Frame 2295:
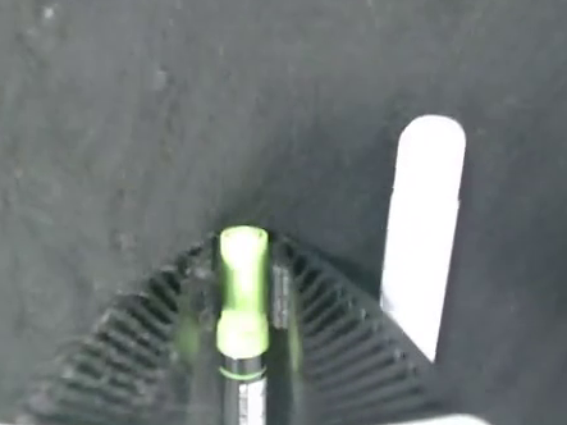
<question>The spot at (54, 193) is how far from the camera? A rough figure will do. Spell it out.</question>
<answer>twelve centimetres</answer>
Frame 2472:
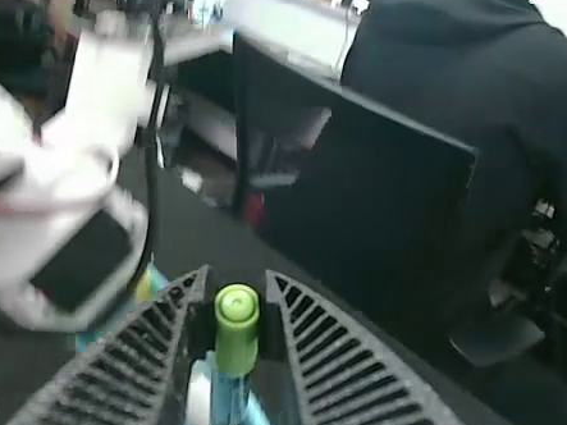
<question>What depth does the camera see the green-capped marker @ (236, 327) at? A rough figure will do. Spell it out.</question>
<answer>thirteen centimetres</answer>
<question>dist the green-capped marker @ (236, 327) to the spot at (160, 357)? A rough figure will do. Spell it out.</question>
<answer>three centimetres</answer>
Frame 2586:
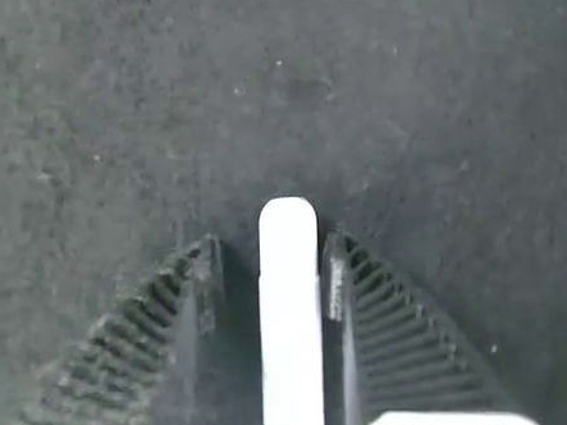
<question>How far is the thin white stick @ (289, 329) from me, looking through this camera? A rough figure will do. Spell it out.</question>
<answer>eleven centimetres</answer>
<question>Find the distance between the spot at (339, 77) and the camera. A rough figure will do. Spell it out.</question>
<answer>twelve centimetres</answer>
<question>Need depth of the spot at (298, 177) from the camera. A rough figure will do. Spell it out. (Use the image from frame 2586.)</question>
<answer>twelve centimetres</answer>
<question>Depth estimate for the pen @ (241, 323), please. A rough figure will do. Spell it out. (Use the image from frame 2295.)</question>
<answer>twelve centimetres</answer>
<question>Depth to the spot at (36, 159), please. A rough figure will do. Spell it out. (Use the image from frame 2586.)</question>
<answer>twelve centimetres</answer>
